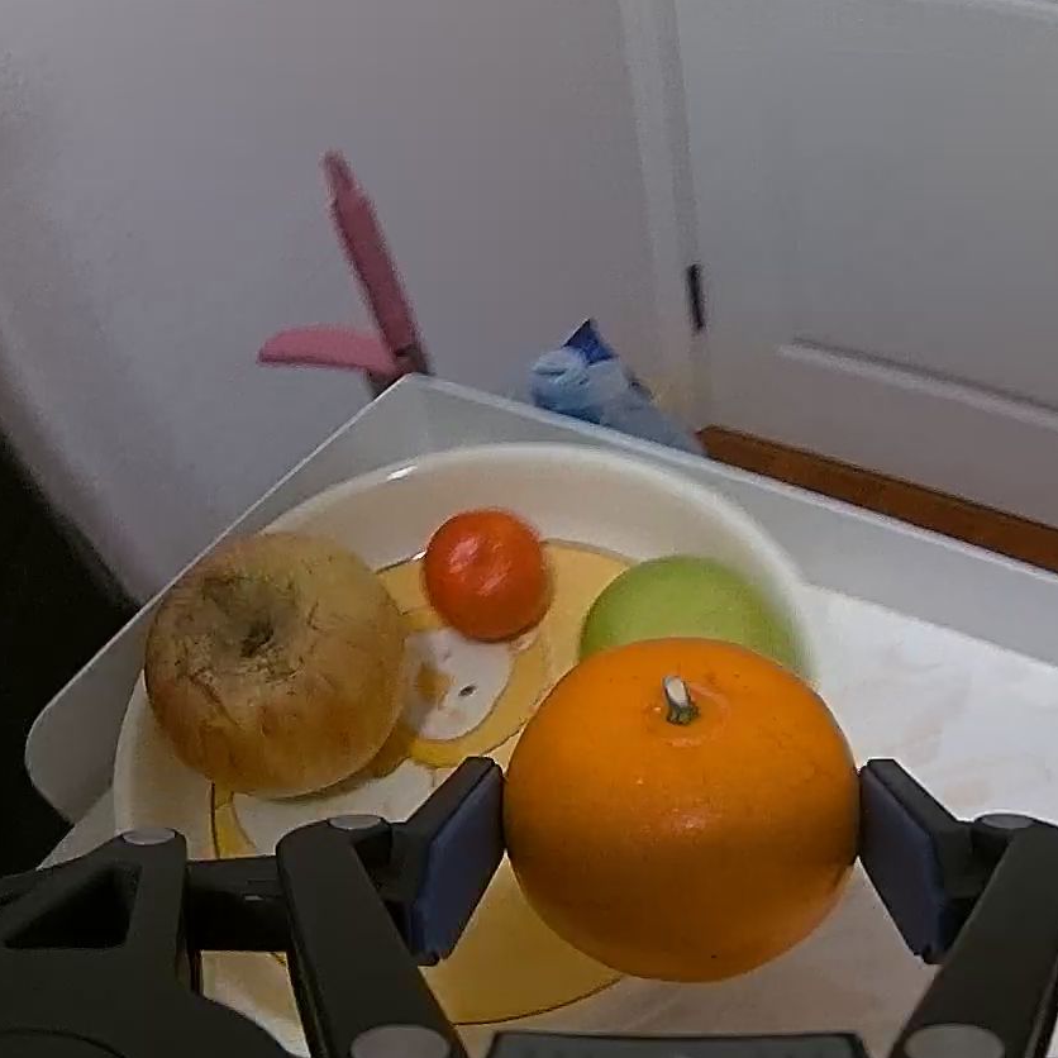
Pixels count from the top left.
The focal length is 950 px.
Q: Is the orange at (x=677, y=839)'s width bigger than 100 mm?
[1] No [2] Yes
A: [1]
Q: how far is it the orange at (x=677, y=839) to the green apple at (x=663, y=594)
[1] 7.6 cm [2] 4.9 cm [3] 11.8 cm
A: [3]
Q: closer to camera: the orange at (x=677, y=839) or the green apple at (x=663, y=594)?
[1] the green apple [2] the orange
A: [2]
